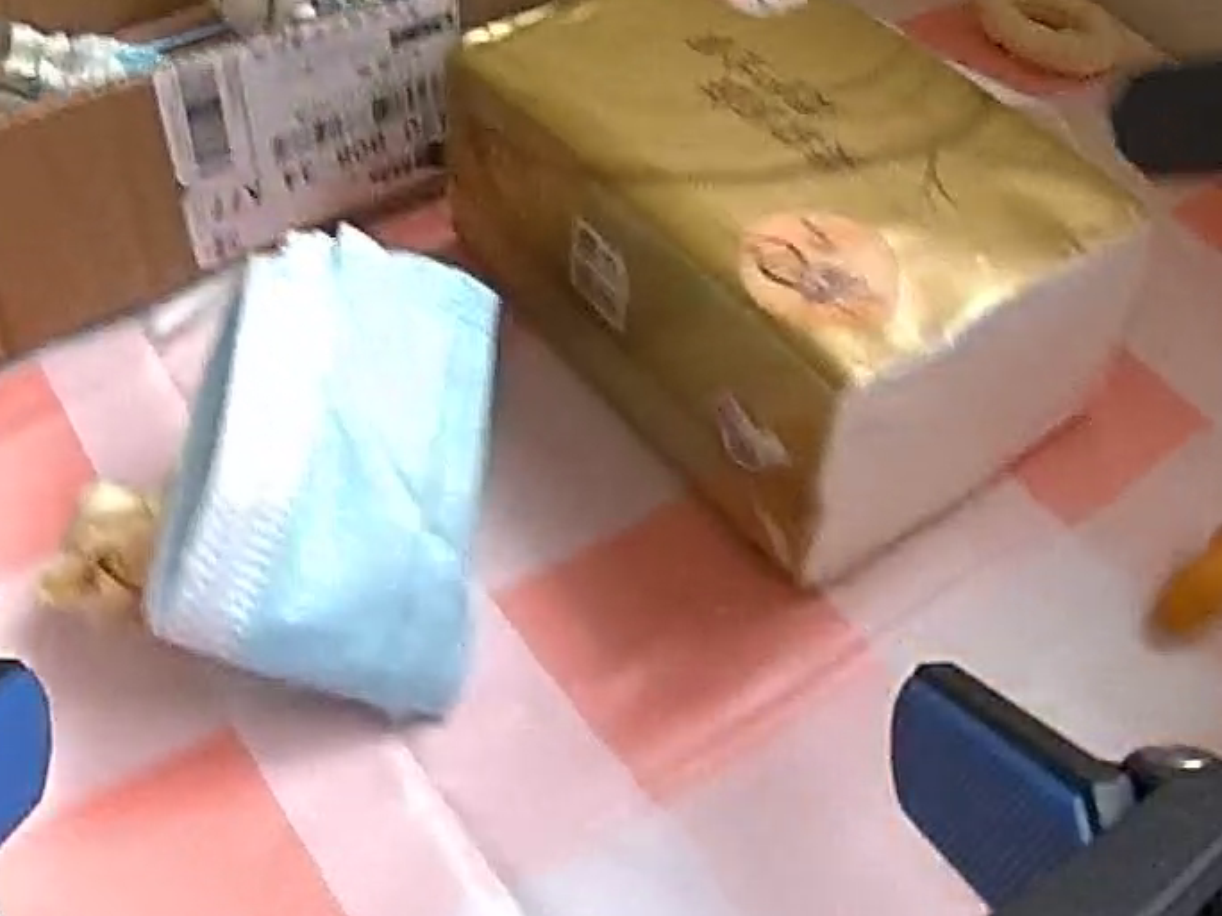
To help someone find the light-blue surgical mask, should I tell them to look left of the gold tissue pack in the image? Yes.
After flipping this image so top swaps with bottom, is the gold tissue pack on the left or right? Right.
Which half of the photo, left or right, would you crop off to keep the light-blue surgical mask? Right.
